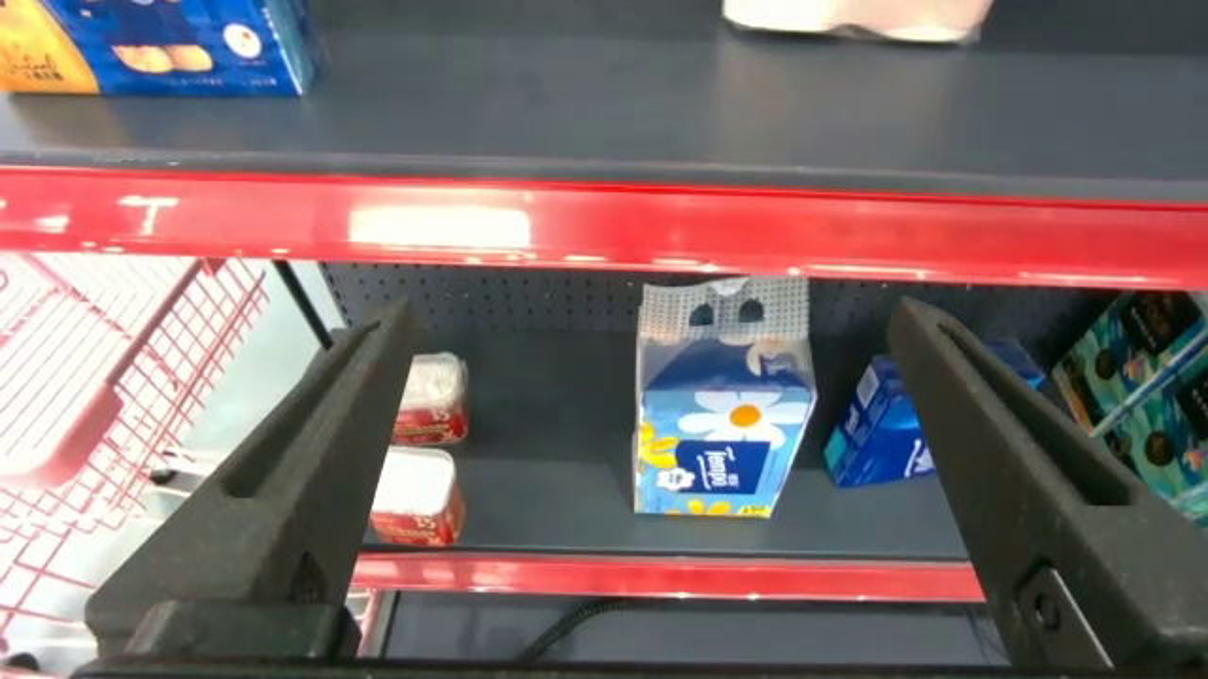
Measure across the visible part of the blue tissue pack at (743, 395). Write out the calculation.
Physical size ≈ 13.5 cm
Opposite edges: (638, 393), (814, 398)
Apparent size = √((814 − 638)² + (398 − 393)²) = 176 px
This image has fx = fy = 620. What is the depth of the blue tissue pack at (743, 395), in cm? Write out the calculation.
Depth = focal length × physical size / apparent size = 620 × 13.5 / 176 = 47.6 cm
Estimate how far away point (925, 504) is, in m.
0.633
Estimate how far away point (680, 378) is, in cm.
47.8
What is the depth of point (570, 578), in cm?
59.7
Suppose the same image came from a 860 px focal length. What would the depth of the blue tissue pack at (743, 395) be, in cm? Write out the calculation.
Depth = focal length × physical size / apparent size = 860 × 13.5 / 176 = 66.0 cm
